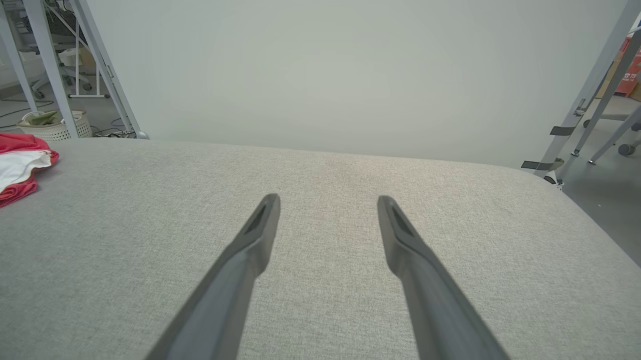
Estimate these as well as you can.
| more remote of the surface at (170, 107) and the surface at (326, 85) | the surface at (170, 107) |
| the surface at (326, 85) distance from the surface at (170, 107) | 48.9 cm |
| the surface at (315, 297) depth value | 22.5 cm |
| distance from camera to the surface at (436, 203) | 33.9 cm |
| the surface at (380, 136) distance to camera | 63.2 cm |
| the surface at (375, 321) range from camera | 20.9 cm |
